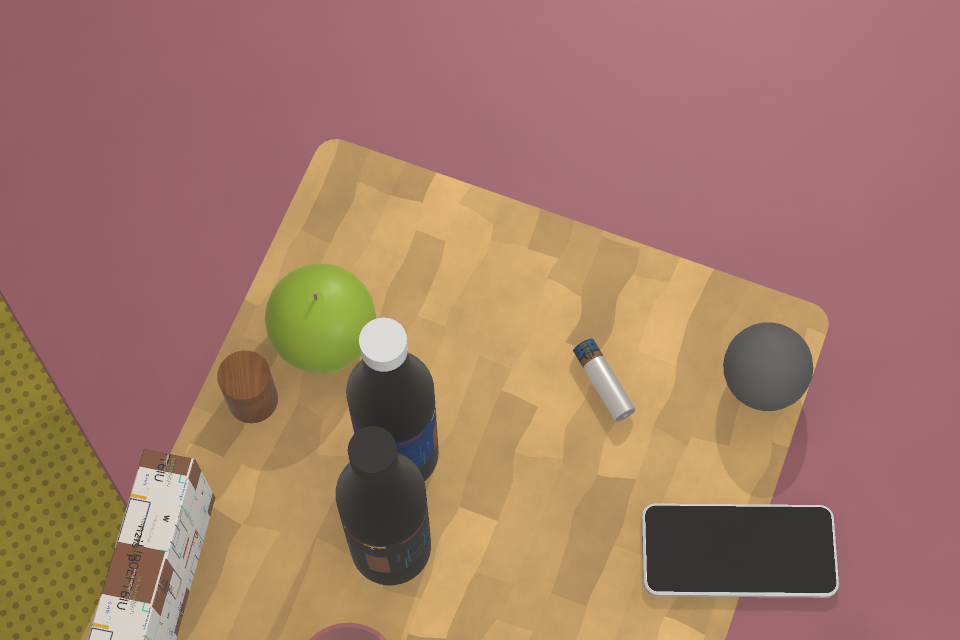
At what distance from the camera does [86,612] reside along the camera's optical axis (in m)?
2.115

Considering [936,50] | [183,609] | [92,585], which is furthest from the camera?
[92,585]

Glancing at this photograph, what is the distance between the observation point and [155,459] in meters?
1.136

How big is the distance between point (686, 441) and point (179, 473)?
1.252ft

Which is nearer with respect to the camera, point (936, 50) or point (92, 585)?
point (936, 50)

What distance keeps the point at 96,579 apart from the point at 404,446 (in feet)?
3.680

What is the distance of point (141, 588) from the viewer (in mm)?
1101

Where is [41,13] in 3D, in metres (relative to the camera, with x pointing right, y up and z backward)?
(-0.372, 0.260, -1.388)

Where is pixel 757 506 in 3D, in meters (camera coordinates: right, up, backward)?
(0.206, -0.138, -1.216)

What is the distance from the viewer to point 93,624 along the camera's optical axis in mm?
1092

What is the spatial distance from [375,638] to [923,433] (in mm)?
452

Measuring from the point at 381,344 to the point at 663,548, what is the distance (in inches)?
12.05

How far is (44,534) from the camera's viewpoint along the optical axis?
7.068ft

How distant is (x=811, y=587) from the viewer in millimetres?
1193

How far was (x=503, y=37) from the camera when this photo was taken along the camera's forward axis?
4.528 ft

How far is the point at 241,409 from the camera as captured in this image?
1.220 m

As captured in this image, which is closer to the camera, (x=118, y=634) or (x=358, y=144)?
(x=118, y=634)
